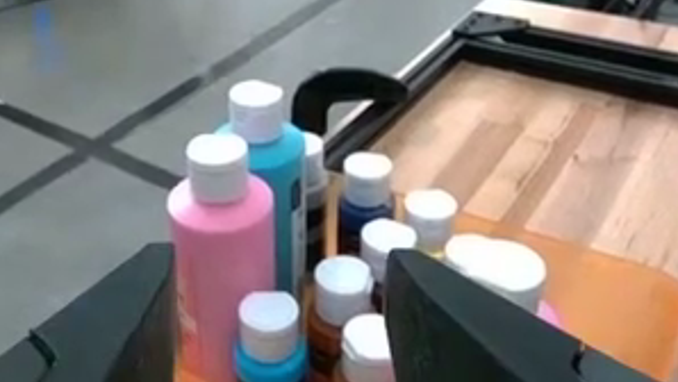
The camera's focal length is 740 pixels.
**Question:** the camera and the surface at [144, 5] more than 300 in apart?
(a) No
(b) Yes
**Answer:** (a)

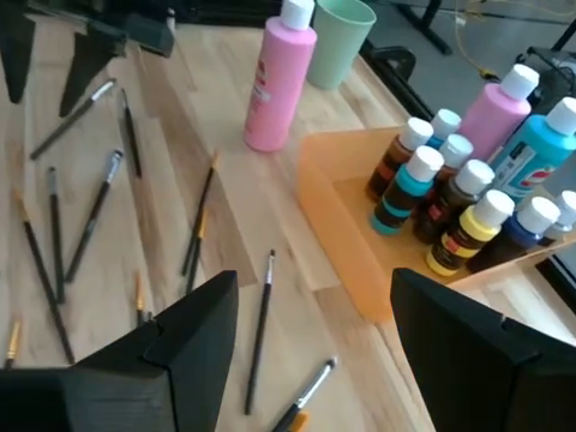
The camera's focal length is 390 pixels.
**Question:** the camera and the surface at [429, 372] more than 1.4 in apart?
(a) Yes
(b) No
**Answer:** (a)

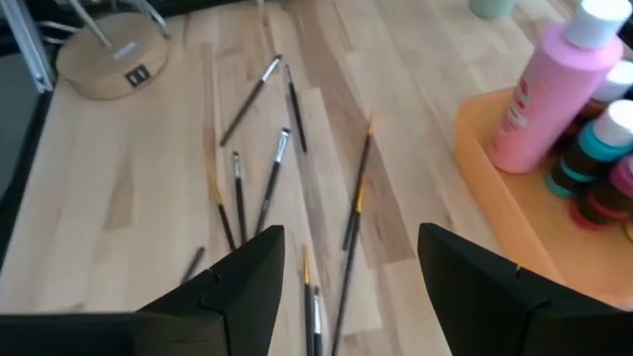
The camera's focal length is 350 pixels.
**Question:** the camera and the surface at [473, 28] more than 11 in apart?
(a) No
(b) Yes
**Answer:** (b)

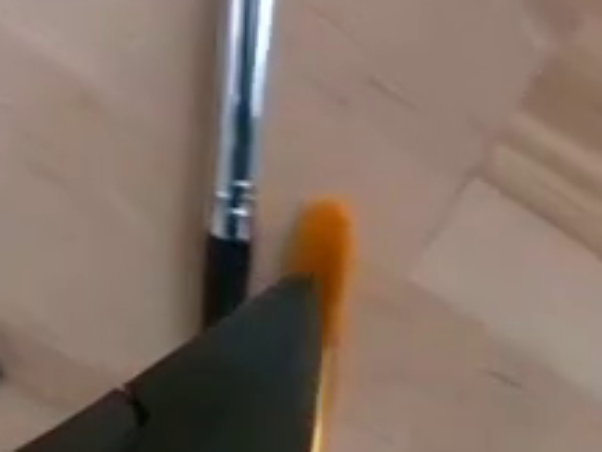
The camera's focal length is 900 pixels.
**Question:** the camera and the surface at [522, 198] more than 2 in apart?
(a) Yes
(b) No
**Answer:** (a)

